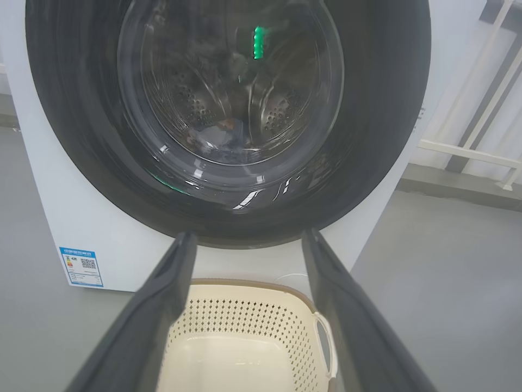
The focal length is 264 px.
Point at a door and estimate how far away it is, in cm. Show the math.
Position in the image: (71, 137)
Endpoints: (51, 124), (412, 124)
Apparent size = 412 - 51 = 361 px
Physical size ≈ 44.8 cm
Distance = focal length * physical size / apparent size = 264 * 44.8 / 361 = 32.8 cm
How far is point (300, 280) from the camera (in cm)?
54.5
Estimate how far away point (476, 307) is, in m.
0.707
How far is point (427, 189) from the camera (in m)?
1.302
